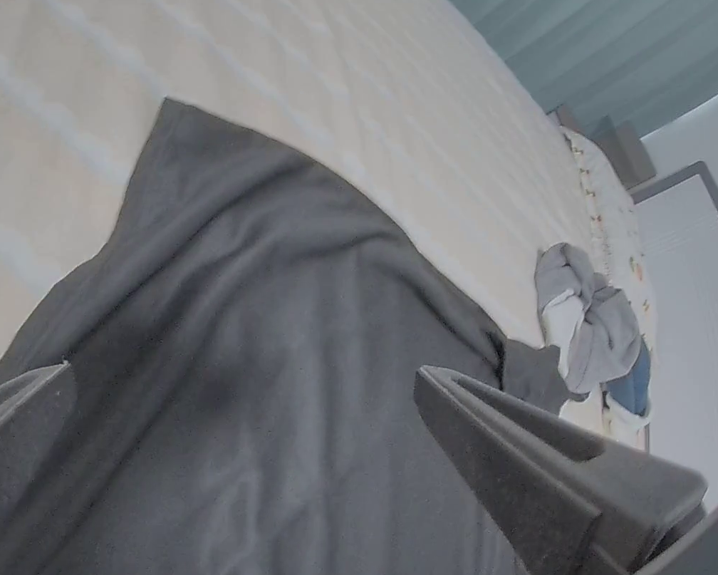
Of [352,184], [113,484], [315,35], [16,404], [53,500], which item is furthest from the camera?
[315,35]

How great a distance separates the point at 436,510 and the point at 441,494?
14 millimetres

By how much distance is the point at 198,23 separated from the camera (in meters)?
0.24

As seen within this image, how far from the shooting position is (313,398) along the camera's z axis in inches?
9.42

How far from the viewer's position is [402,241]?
33.6 centimetres

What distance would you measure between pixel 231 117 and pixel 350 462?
0.853 ft

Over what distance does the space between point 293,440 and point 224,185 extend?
0.17m

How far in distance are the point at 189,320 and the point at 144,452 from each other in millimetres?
72

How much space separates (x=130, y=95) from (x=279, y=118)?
12.6 cm

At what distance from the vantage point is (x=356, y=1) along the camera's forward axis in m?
0.46

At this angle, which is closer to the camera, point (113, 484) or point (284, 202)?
point (113, 484)

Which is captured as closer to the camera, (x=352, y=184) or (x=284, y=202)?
(x=284, y=202)

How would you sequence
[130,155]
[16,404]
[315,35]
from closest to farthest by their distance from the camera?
[16,404], [130,155], [315,35]

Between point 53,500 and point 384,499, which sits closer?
point 53,500

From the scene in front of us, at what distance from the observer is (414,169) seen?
40.6cm

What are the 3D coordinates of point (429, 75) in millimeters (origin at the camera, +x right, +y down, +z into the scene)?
(128, -325, 538)

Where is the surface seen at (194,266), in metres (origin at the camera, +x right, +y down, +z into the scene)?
(-0.091, -0.009, 0.194)

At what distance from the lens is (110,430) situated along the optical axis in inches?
5.79

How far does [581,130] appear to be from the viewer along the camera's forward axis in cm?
151.4

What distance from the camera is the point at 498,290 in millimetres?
475

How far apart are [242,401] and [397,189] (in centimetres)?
25.6

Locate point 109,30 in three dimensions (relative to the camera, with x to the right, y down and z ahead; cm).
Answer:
(-17.1, -18.1, 17.9)

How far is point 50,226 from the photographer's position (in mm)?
144
